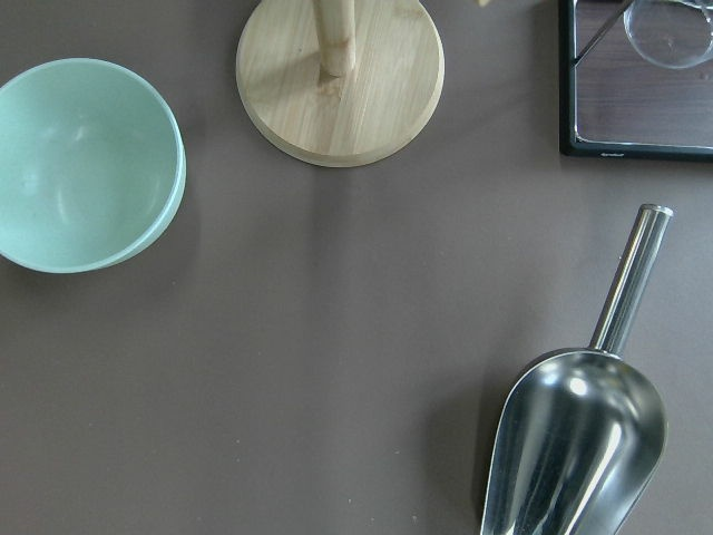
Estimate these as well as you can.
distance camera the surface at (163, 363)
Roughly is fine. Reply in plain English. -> Looking through the camera, the surface at (163, 363) is about 35 cm away.
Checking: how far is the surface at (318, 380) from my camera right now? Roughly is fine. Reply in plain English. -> The depth of the surface at (318, 380) is 35 cm.
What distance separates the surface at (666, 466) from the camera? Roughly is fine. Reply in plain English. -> The estimated depth of the surface at (666, 466) from the camera is 34 cm.
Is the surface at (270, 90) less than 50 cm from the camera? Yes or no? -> yes
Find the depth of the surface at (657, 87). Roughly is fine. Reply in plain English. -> The surface at (657, 87) has a depth from the camera of 37 cm.
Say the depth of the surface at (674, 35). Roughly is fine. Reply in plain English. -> In this image, the depth of the surface at (674, 35) is roughly 34 cm.
